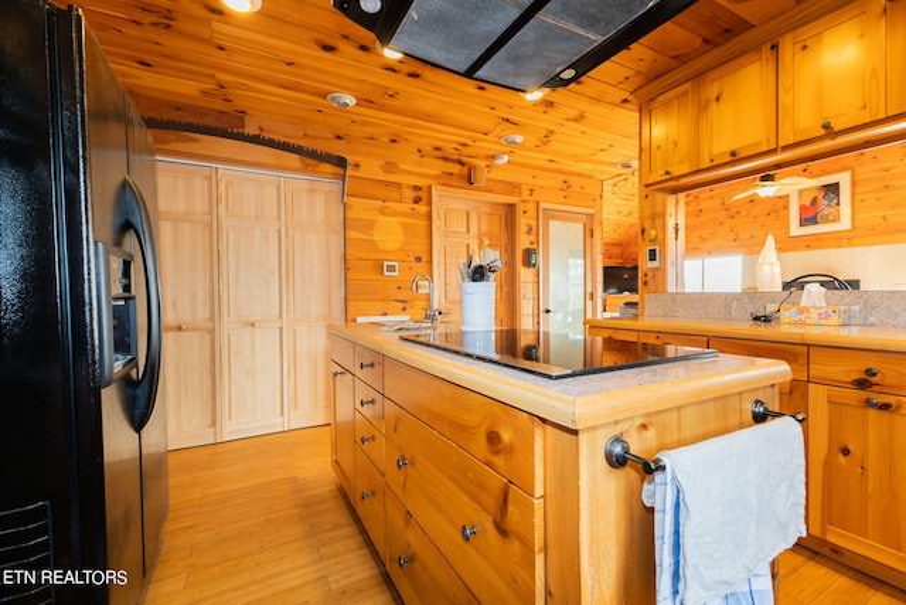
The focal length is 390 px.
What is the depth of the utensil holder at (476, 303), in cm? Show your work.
Edge pixels: (478, 281), (478, 331)
True span ≈ 20.1 cm
Span in pixels = 331 - 281 = 50 px
Distance from the camera = focal length · true span / span in pixels = 390 · 20.1 / 50 = 156.8 cm
